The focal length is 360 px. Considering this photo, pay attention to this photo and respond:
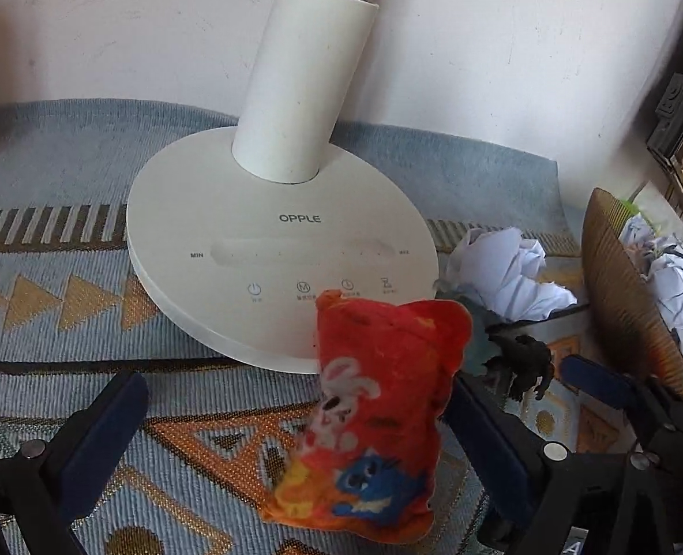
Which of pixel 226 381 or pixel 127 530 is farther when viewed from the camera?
pixel 226 381

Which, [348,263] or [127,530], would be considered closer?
[127,530]

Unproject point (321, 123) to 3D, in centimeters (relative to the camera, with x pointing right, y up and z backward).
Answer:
(-0.9, 7.9, -17.2)

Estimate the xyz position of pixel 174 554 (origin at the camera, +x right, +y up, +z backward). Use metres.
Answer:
(-0.049, -0.088, -0.077)

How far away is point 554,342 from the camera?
218mm

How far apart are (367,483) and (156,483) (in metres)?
0.07

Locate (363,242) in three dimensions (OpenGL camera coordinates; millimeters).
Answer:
(11, 18, -178)

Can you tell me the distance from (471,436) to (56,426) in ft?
0.44

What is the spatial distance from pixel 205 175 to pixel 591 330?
1.043 ft

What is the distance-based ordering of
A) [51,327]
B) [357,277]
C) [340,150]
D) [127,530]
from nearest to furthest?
1. [127,530]
2. [51,327]
3. [357,277]
4. [340,150]

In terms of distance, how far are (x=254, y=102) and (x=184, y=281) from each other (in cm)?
9.7

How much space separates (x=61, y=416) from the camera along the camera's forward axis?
0.291 feet

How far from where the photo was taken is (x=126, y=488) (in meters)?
0.09

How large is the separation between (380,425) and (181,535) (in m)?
0.07

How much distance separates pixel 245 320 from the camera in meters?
0.13

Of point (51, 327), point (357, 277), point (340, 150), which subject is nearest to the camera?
point (51, 327)

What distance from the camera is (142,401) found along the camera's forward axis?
0.10 metres

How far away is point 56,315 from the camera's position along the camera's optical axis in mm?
109

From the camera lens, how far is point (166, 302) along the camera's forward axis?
12.2 cm

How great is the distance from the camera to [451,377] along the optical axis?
0.11 m

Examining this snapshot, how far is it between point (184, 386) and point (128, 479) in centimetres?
4.1

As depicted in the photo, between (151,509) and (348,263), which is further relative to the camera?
(348,263)

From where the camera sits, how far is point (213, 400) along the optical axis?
118mm
